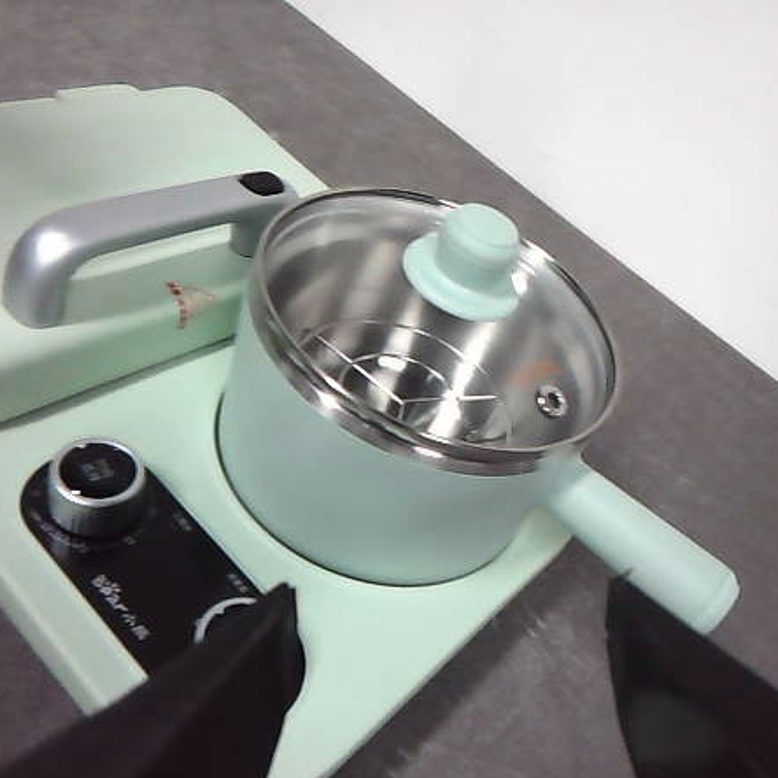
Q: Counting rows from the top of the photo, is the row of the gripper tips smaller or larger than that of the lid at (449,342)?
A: larger
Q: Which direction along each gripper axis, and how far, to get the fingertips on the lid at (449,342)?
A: left 0.1cm, then down 2.5cm, then forward 24.2cm
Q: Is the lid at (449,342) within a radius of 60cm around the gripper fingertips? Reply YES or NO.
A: YES
